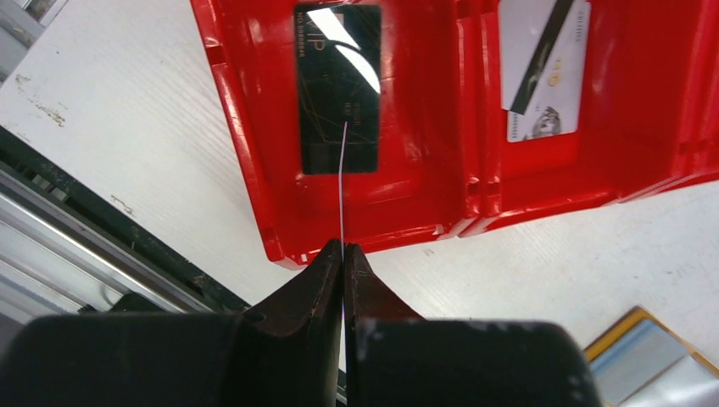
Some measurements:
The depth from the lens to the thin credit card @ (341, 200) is 27 cm.
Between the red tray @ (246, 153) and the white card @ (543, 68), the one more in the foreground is the red tray.
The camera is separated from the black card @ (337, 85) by 24 cm.
